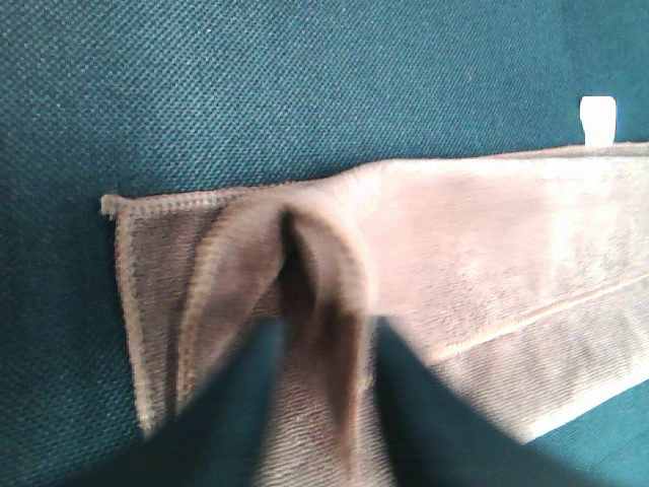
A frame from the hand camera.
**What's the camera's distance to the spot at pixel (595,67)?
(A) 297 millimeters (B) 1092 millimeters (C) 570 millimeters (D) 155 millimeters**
A

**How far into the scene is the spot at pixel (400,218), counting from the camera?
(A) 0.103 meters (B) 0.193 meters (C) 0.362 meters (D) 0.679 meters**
B

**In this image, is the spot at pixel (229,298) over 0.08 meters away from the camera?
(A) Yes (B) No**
A

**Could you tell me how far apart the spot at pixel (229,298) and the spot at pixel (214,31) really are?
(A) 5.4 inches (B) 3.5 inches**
B

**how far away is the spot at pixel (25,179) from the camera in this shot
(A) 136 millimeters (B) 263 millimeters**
A

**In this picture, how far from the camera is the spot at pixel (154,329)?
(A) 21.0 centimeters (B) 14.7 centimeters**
B

